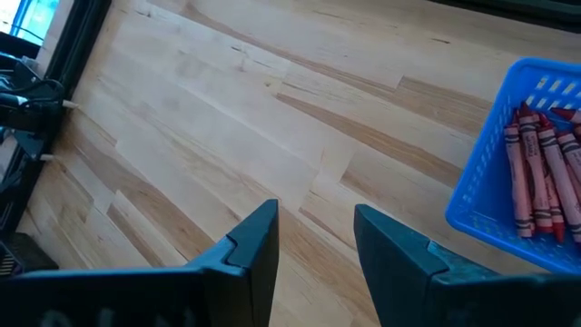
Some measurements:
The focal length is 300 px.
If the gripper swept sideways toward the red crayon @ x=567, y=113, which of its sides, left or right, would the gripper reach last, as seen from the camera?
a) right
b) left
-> a
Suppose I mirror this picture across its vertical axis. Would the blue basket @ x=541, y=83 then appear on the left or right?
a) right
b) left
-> b
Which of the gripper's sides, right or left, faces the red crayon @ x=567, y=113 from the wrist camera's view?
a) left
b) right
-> b
